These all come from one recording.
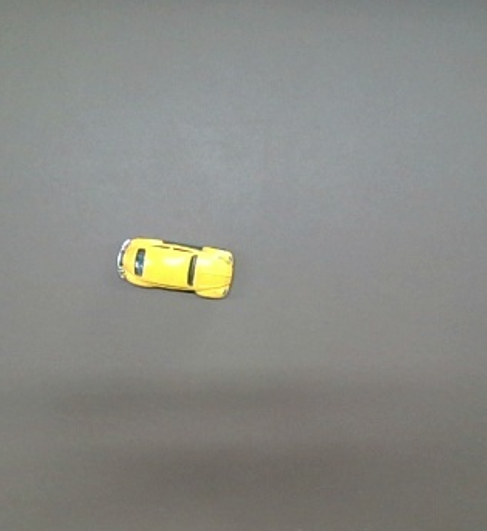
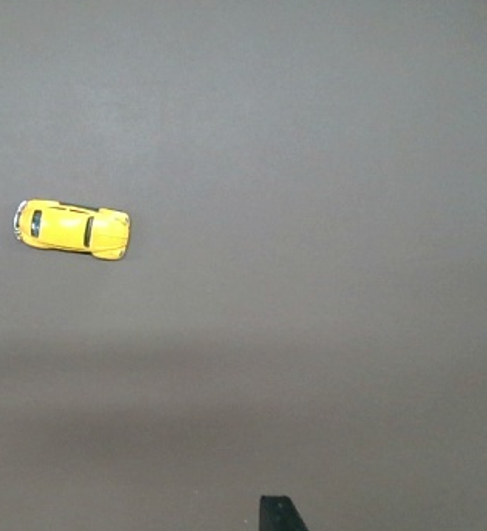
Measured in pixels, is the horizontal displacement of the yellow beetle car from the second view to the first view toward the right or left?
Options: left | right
right
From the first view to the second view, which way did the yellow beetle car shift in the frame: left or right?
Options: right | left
left
